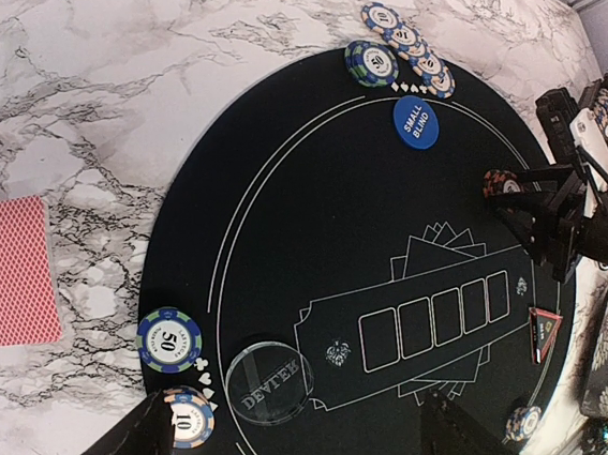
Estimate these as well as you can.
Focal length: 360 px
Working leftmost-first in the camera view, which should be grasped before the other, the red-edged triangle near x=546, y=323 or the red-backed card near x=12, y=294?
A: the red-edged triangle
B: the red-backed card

B

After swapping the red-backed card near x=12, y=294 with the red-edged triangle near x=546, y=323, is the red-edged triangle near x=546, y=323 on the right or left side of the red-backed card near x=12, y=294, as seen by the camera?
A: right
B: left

B

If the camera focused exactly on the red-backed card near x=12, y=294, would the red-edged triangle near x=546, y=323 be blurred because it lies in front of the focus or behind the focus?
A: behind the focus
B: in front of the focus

A

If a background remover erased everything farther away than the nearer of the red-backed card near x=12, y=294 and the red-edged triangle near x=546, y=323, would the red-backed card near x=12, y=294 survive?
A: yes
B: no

A

